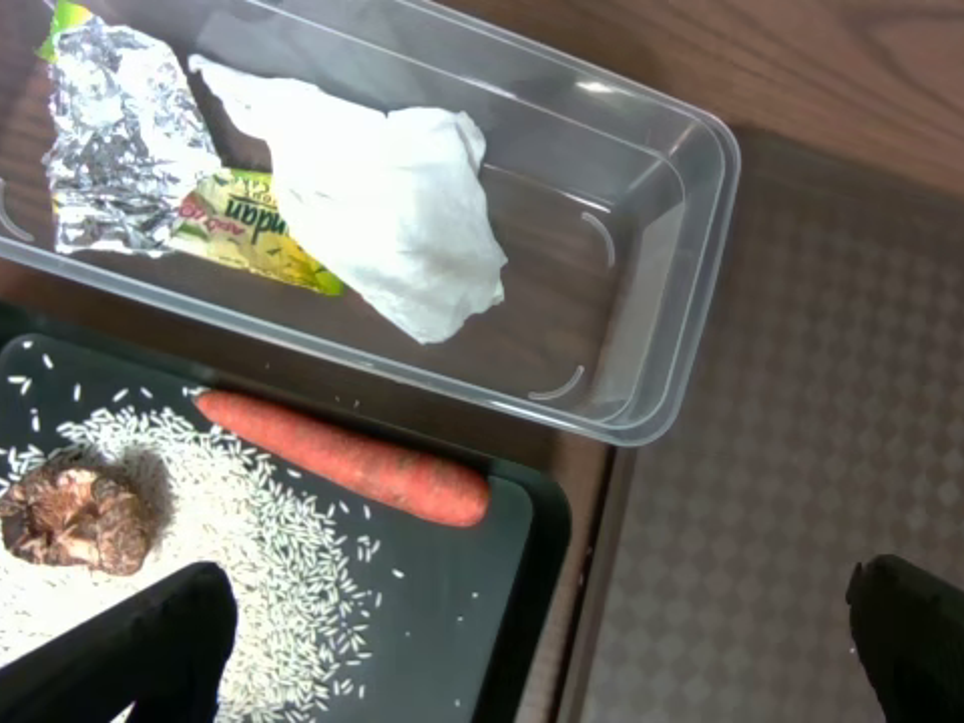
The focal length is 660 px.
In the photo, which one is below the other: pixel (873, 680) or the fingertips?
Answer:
In the photo, pixel (873, 680) is below the fingertips.
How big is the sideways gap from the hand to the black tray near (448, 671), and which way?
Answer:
Roughly 44 millimetres left.
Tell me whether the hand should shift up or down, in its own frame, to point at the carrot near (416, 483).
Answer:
Move down.
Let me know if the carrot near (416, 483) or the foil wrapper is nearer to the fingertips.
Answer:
The nearer one: the carrot.
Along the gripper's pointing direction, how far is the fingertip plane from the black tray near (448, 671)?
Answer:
137 millimetres ahead.
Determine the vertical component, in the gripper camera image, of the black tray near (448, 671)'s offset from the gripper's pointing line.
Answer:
Just 190 millimetres down.
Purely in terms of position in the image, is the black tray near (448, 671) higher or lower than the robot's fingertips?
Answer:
The black tray near (448, 671) is lower in the image.
